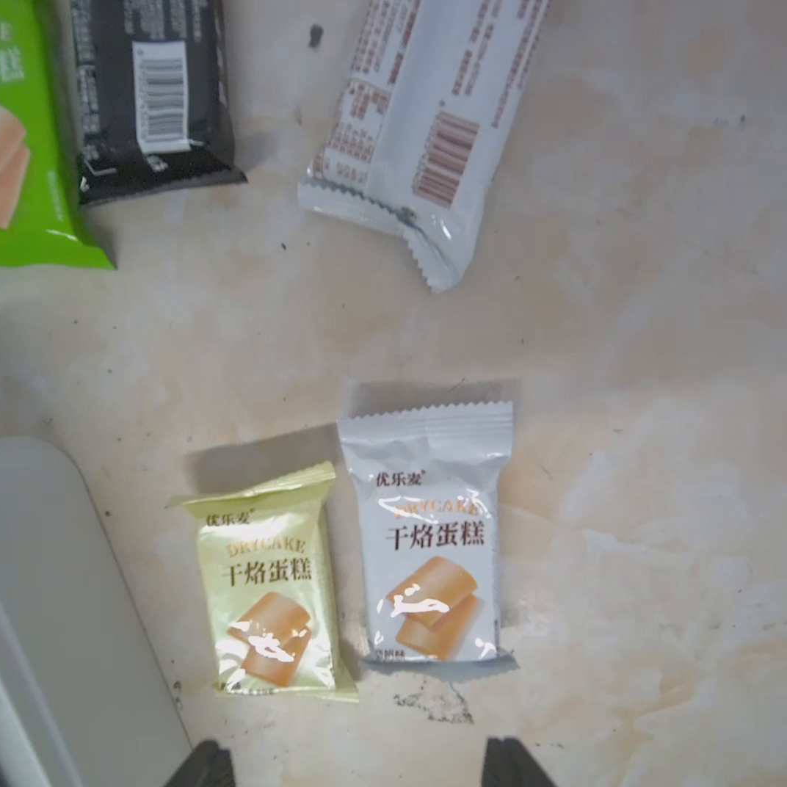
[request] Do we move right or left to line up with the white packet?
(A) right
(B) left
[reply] A
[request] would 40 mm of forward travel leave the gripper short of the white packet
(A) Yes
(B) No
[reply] A
